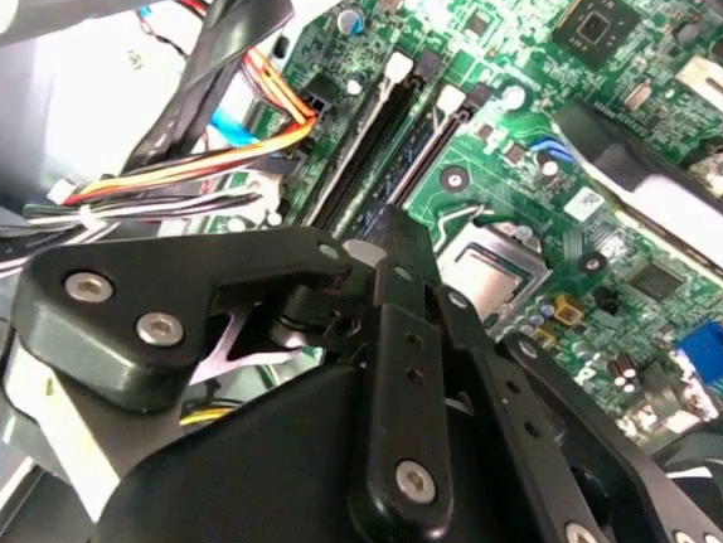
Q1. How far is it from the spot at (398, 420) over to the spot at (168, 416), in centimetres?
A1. Estimated: 3.5 centimetres.

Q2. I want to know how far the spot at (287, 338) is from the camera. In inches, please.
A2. The camera is 4.5 inches from the spot at (287, 338).

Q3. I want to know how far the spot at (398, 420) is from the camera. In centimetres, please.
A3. Approximately 7.4 centimetres.

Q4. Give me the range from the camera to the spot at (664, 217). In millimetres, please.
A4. The spot at (664, 217) sits about 132 millimetres away.

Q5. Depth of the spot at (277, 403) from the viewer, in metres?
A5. The spot at (277, 403) sits about 0.076 metres away.

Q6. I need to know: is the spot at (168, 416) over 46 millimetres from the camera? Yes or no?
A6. Yes.

